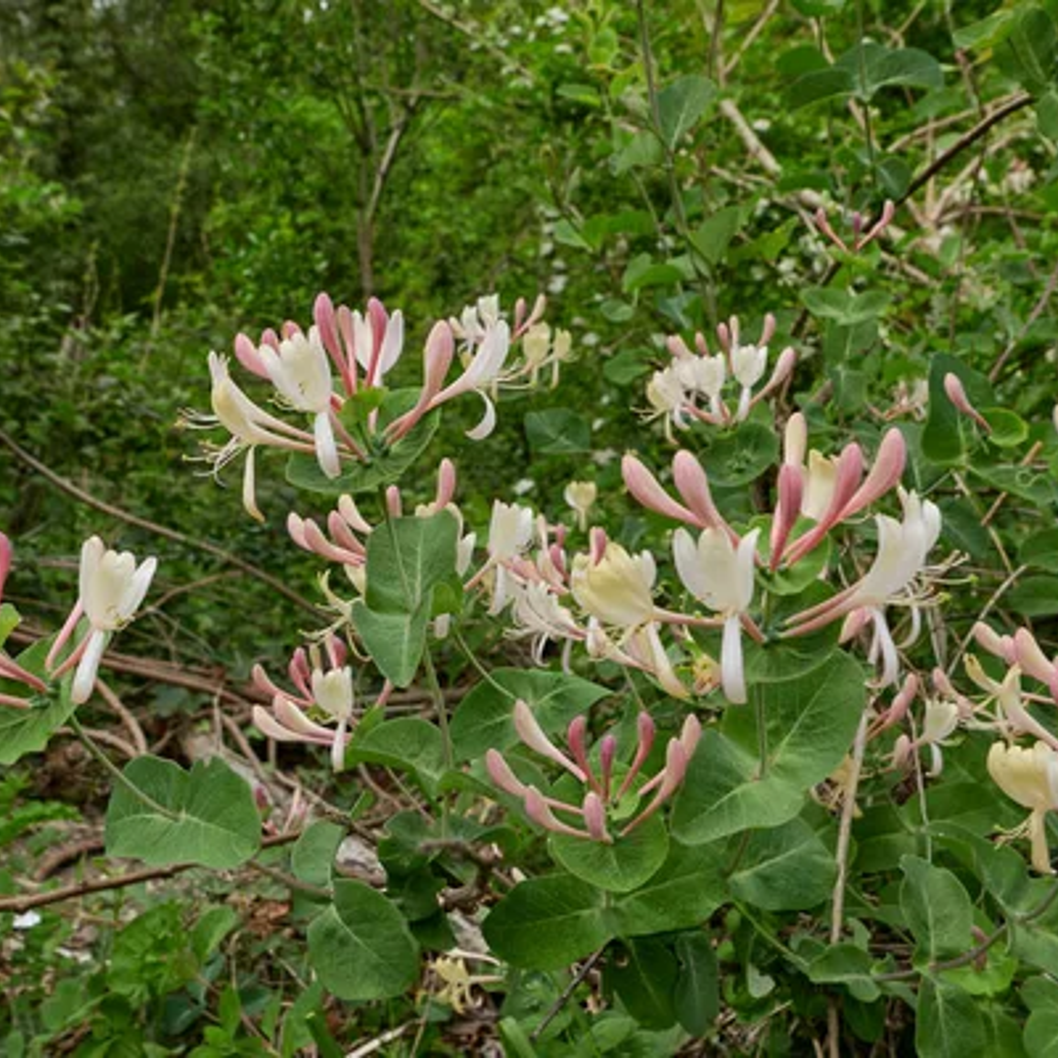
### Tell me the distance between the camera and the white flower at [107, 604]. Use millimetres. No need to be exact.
308 millimeters

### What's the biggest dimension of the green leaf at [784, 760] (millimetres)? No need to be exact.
61 millimeters

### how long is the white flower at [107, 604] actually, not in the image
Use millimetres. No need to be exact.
41 millimeters

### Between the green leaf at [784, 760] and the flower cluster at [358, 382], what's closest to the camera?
the green leaf

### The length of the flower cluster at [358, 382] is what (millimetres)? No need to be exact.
108 millimeters

